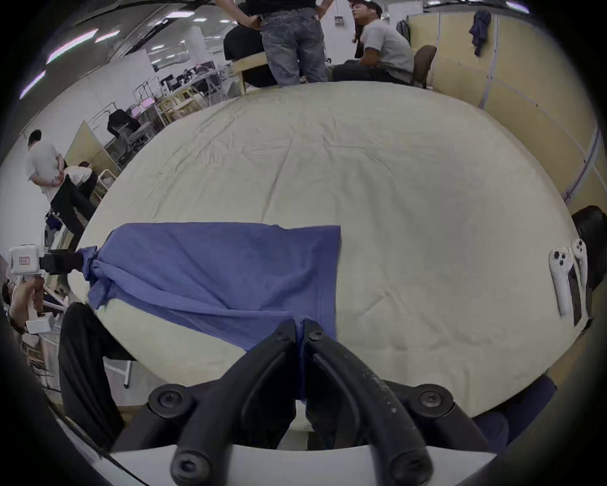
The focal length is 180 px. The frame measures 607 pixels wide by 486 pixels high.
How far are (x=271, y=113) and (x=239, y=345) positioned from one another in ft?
1.979

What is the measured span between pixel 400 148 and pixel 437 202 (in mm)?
144

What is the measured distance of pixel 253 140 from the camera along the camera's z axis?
38.9 centimetres

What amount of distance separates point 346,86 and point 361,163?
633 millimetres

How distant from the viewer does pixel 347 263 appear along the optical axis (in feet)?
0.651

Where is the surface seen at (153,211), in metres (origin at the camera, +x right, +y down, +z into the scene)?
(-0.345, -0.073, 0.327)

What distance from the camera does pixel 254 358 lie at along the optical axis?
0.221ft

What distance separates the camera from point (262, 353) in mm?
71

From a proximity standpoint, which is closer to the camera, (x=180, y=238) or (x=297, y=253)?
(x=297, y=253)

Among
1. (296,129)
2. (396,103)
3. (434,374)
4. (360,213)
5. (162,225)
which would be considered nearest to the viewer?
(434,374)

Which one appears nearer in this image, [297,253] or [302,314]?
[302,314]

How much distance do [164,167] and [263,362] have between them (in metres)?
0.632

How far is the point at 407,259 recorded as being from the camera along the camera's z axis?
18.7cm

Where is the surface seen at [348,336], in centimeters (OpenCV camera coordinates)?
(4.4, 9.0, 15.9)

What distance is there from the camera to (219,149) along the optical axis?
40.0 centimetres

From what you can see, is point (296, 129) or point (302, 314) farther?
point (296, 129)

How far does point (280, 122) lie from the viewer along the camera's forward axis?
422 millimetres

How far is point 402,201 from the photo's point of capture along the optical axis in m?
0.229

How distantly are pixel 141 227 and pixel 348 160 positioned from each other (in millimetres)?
424

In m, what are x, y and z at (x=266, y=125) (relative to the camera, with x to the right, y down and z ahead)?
(-0.099, -0.317, 0.425)

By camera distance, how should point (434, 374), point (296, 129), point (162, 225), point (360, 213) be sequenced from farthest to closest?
1. point (296, 129)
2. point (162, 225)
3. point (360, 213)
4. point (434, 374)

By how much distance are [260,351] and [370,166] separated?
0.299 meters

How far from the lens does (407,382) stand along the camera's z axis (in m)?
0.124
